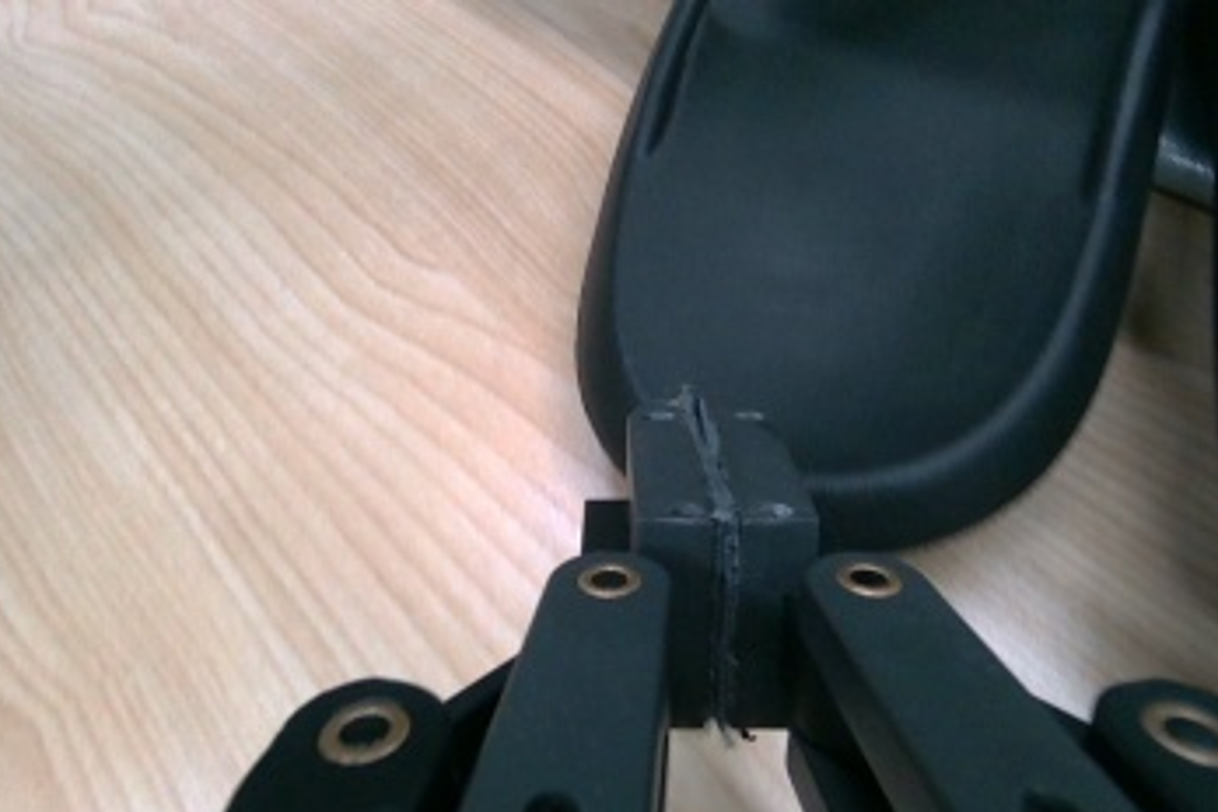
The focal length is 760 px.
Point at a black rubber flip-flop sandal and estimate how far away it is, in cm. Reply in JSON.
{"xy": [876, 183], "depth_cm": 15.4}
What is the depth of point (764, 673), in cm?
8.1
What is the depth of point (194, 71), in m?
0.252
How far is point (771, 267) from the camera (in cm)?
14.3
